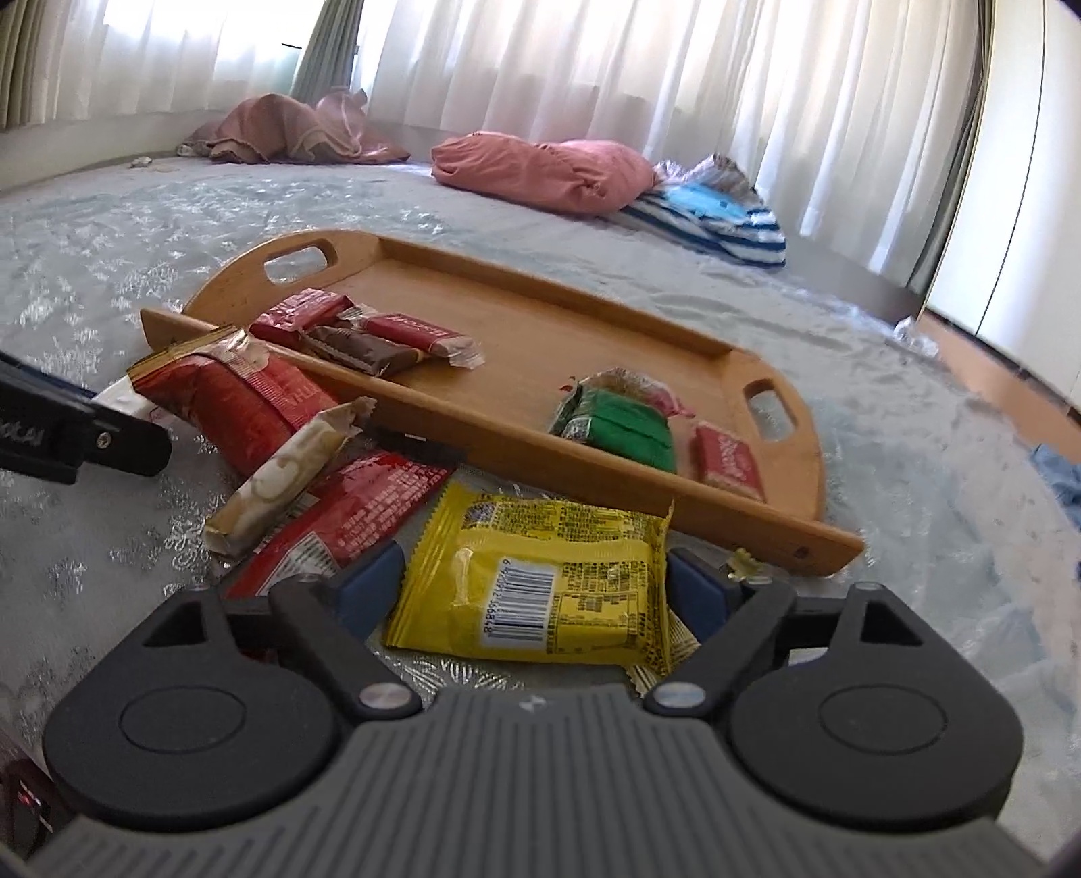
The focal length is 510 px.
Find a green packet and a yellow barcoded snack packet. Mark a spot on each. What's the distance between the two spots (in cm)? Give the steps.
Green packet: pixel (609, 422), depth ~ 21.5 cm
Yellow barcoded snack packet: pixel (505, 577), depth ~ 14.4 cm
Difference across the image ~ 6.2 cm
Depth difference = 21.5 - 14.4 = 7.1 cm
Straight-line distance = sqrt(difference across the image**2 + depth difference**2) = sqrt(6.2**2 + 7.1**2) = 9.4 cm
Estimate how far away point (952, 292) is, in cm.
109.0
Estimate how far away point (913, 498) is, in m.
0.294
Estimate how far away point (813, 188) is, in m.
1.359
